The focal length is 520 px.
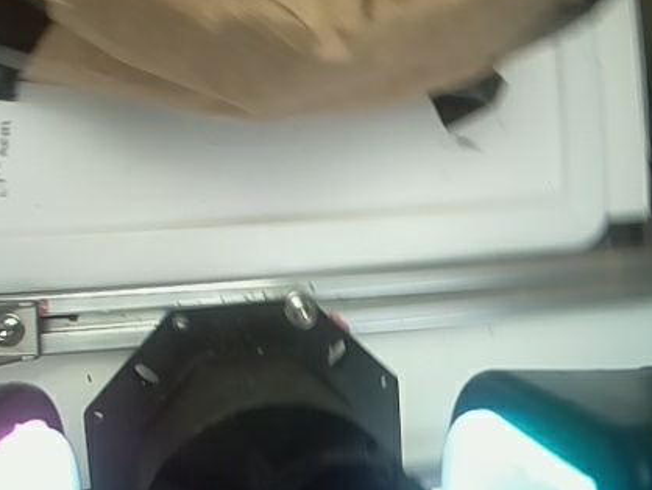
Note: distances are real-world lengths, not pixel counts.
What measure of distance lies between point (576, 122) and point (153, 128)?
247 mm

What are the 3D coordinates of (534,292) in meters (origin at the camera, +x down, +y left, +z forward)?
(0.027, -0.120, 0.313)

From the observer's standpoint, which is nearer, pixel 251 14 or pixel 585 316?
pixel 251 14

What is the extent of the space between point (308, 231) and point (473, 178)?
0.101 meters

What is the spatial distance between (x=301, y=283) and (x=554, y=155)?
0.168 m

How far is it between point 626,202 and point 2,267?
1.179ft

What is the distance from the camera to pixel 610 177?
326 mm

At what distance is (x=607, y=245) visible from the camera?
1.069 feet

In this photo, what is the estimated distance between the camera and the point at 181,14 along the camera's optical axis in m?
0.136

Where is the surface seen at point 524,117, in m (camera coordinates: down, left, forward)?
(-0.074, -0.116, 0.315)

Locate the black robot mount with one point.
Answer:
[245,403]

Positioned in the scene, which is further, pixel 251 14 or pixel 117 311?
pixel 117 311

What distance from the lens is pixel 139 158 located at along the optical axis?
263 mm

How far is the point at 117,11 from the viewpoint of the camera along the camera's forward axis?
0.142m

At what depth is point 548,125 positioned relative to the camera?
12.51 inches

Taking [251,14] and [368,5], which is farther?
[368,5]

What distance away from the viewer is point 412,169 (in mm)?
298

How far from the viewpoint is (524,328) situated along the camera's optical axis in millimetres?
312
